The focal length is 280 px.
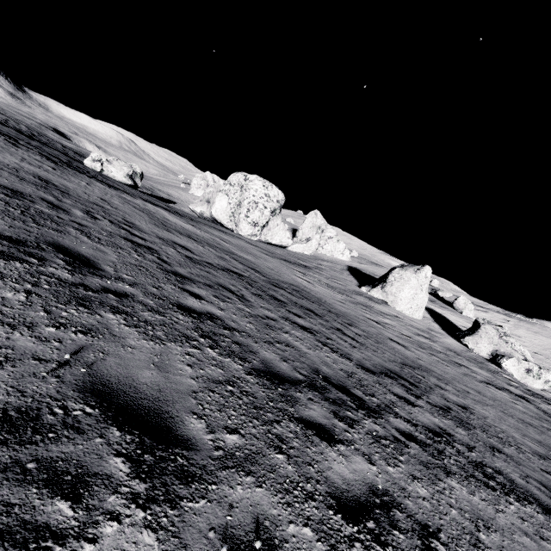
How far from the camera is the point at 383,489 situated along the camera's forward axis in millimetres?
3350

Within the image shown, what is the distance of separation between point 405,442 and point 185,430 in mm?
4006

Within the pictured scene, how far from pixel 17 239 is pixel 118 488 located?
16.3ft

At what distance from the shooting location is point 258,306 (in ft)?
27.4

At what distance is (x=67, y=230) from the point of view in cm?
653

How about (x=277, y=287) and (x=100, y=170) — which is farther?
(x=100, y=170)

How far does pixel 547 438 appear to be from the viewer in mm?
10305

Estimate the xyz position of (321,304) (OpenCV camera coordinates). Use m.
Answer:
(2.36, 1.48, 14.13)

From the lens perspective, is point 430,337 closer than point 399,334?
No

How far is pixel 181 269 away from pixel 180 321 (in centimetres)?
337

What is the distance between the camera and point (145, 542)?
1746 millimetres

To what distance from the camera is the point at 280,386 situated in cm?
448

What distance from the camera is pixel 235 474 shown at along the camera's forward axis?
2521 millimetres

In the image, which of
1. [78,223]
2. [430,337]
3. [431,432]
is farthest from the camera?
[430,337]

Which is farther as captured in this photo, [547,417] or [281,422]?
[547,417]

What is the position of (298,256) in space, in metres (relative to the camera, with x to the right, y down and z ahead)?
(2.91, -2.36, 35.12)

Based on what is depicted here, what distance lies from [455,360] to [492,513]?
14.6 meters

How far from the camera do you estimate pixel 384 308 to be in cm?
2292

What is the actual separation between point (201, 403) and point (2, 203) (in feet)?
22.3

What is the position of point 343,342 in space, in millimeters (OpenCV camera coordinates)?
(2269, 2240, 9250)

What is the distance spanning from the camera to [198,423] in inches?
114

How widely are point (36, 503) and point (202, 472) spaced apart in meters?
1.13

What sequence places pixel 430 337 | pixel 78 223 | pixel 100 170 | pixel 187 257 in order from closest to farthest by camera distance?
pixel 78 223
pixel 187 257
pixel 430 337
pixel 100 170
